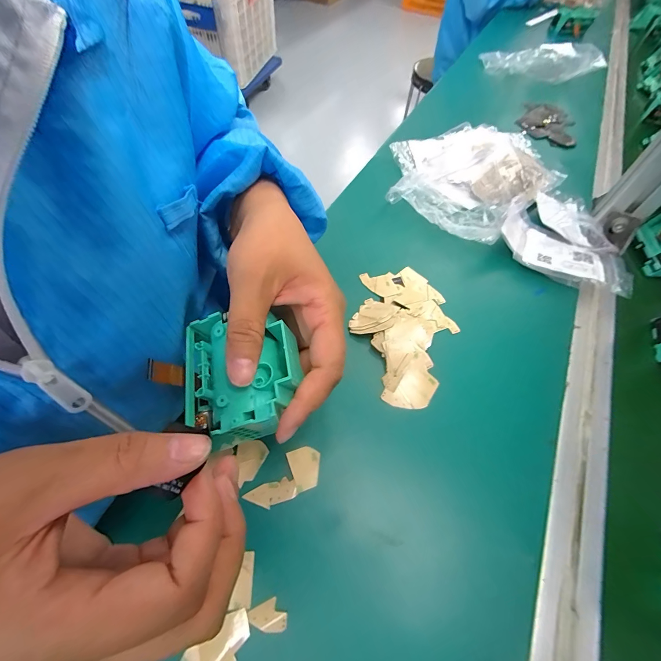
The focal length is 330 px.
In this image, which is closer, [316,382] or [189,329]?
[316,382]

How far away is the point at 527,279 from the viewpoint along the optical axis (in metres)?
0.353

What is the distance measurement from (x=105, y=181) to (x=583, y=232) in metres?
0.479

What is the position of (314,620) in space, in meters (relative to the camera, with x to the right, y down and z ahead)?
(-0.016, 0.285, 0.321)

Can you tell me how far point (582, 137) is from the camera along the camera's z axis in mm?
532

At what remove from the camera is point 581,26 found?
2.639 feet

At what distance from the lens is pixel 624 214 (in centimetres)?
36.7

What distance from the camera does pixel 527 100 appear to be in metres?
0.614

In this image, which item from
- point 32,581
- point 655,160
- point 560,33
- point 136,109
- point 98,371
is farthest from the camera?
point 560,33

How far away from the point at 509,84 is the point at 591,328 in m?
0.612

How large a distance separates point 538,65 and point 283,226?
2.497ft

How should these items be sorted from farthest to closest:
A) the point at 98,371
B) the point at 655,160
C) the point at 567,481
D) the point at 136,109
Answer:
the point at 655,160
the point at 567,481
the point at 136,109
the point at 98,371

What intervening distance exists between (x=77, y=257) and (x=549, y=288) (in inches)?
15.76

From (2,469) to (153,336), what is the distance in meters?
0.081

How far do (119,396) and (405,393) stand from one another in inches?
8.18

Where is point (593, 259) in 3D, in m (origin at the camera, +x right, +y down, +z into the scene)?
(0.289, -0.078, 0.359)

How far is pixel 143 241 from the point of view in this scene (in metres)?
0.171

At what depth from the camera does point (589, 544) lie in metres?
0.229

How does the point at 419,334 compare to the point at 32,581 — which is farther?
the point at 419,334

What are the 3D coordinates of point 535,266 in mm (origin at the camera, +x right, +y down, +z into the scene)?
(222, -69, 354)

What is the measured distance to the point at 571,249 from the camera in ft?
1.211

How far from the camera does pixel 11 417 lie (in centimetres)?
14.0

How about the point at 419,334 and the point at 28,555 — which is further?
the point at 419,334
